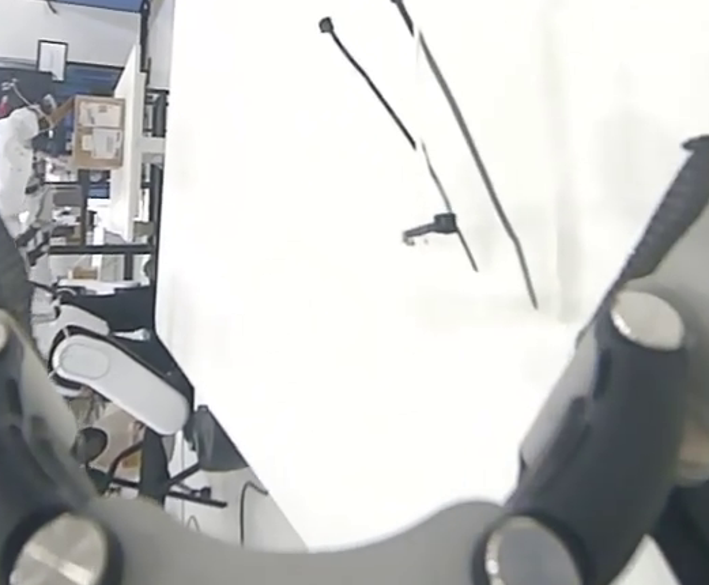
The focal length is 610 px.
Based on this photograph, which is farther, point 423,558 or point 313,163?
point 313,163

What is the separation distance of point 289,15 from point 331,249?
0.175 metres

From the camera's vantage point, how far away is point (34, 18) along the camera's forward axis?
11.210 ft

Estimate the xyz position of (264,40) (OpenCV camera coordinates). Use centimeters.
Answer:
(-7.0, -19.8, 44.1)

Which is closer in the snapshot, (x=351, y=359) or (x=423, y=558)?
(x=423, y=558)

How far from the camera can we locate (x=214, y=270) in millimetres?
623

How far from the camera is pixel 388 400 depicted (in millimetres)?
283

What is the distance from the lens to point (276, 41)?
42.1 cm

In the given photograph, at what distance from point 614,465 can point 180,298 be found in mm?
743

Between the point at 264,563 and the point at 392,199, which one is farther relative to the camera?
the point at 392,199

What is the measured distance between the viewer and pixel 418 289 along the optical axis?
253 millimetres

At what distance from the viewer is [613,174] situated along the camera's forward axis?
0.155m

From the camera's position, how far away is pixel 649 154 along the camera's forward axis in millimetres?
144

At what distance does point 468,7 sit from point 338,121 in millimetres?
136

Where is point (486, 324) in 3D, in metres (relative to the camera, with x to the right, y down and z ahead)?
(0.044, 0.008, 0.212)

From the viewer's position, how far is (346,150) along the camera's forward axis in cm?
32.1

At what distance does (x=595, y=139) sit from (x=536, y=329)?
61 mm
